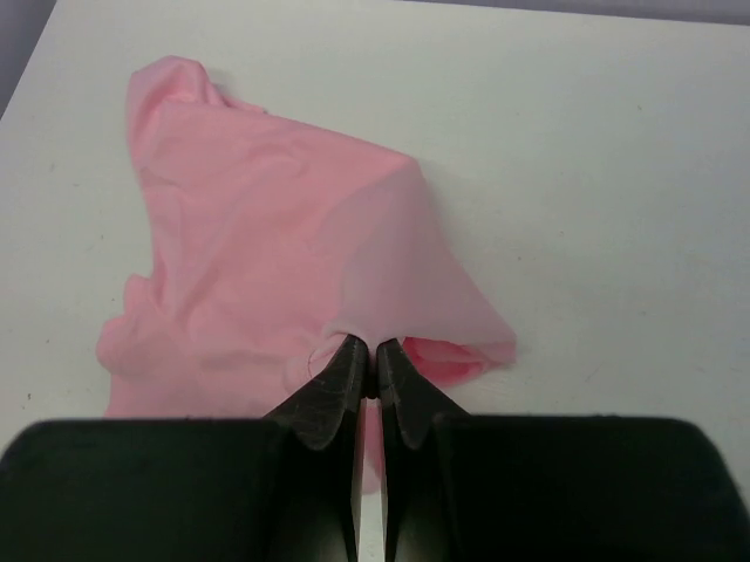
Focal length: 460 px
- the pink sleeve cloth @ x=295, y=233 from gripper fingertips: 10.7 inches
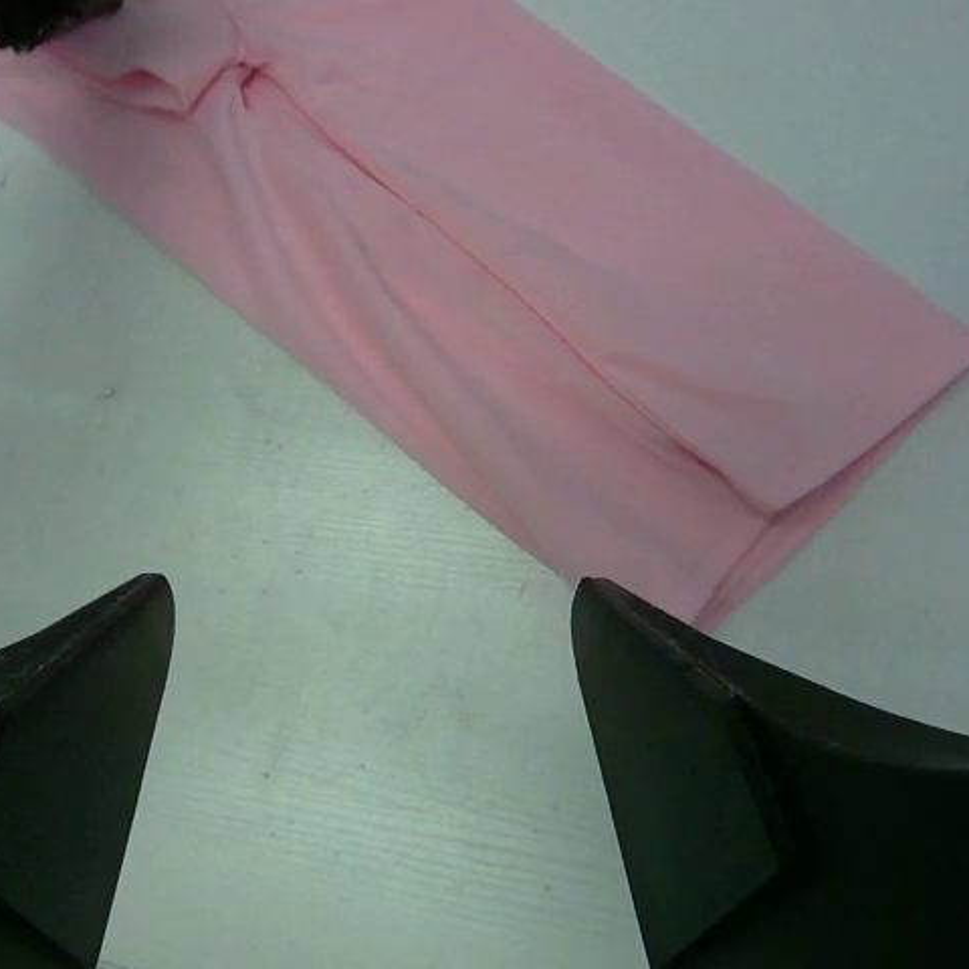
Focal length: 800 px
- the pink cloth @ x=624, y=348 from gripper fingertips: 10.7 inches
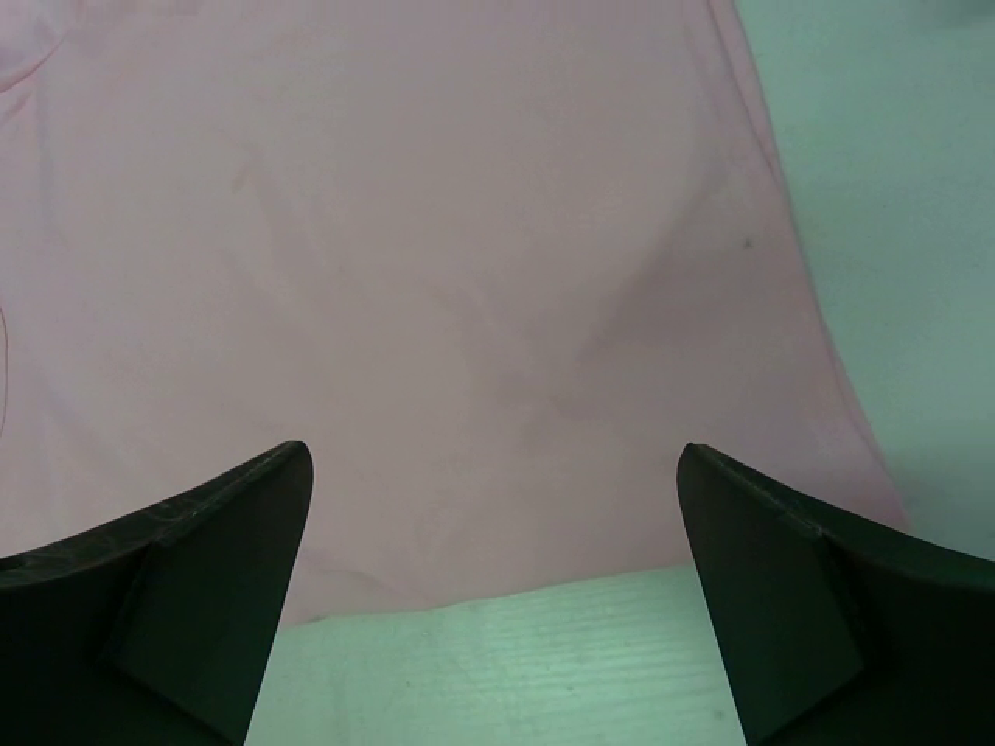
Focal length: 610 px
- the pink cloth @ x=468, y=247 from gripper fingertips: 7.6 inches
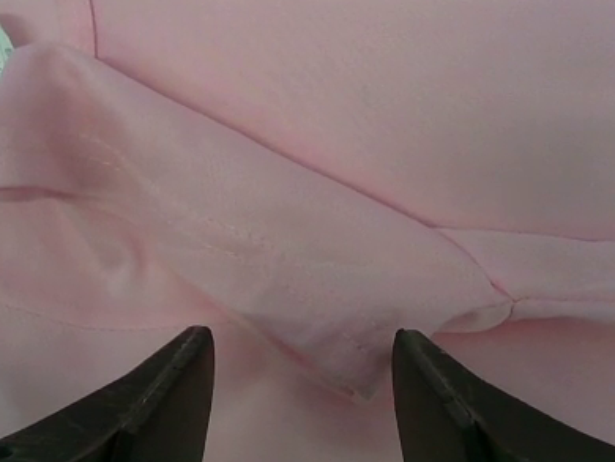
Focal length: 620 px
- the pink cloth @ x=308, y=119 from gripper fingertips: 2.5 inches
